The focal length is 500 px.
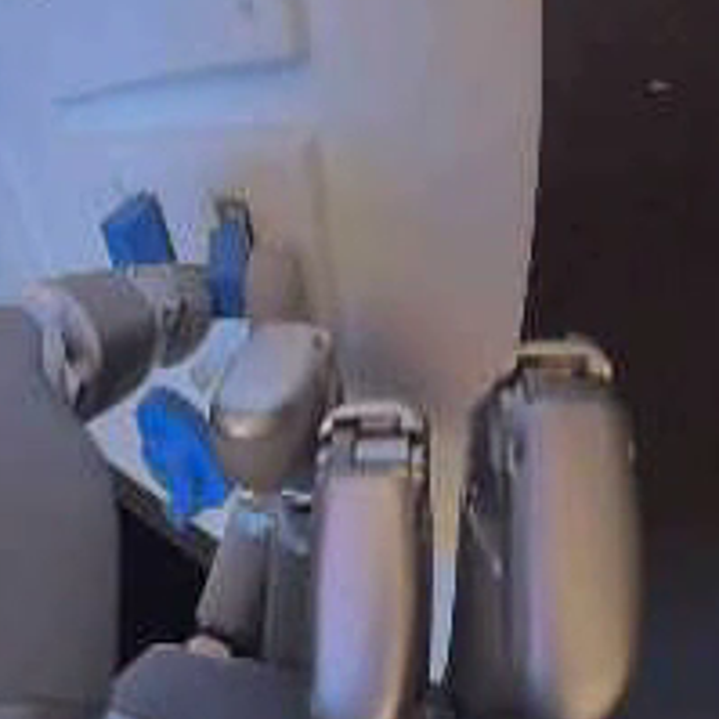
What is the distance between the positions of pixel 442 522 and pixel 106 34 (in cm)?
16.6

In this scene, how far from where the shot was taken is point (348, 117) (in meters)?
0.112

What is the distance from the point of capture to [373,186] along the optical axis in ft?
0.390

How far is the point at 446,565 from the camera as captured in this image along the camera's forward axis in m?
0.184

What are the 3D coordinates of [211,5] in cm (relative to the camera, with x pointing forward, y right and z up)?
(10.2, -3.0, 6.8)

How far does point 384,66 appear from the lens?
0.336 ft

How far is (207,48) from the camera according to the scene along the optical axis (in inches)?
4.25

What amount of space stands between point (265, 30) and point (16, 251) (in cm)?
20.3

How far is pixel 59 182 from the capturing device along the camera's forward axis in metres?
0.170

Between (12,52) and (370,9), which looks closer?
(370,9)

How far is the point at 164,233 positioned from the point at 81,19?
61 mm

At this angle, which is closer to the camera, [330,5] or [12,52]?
[330,5]

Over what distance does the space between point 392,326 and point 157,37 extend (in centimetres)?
8.9

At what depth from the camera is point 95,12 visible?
0.373 feet

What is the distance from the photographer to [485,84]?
97 millimetres

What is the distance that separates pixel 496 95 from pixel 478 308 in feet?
0.138

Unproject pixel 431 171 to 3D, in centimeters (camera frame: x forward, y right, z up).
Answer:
(11.1, 1.7, 3.3)

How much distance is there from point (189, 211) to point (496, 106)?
91mm

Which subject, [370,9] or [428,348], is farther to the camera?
[428,348]

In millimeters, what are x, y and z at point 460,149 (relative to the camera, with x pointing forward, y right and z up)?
(106, 23, 36)

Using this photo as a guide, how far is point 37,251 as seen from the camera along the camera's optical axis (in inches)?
8.16
